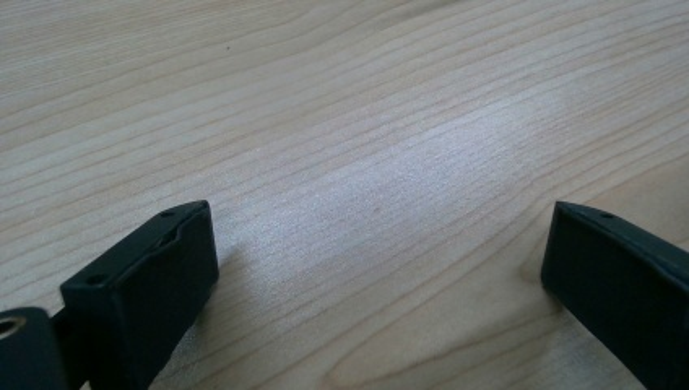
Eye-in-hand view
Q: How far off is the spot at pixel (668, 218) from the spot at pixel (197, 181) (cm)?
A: The distance is about 14.7 centimeters.
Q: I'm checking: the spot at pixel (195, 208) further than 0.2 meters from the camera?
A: No
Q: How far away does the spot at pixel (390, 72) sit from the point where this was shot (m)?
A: Maybe 0.133 meters.
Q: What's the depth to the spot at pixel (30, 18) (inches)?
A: 5.8 inches.
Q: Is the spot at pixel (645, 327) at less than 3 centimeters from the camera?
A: No
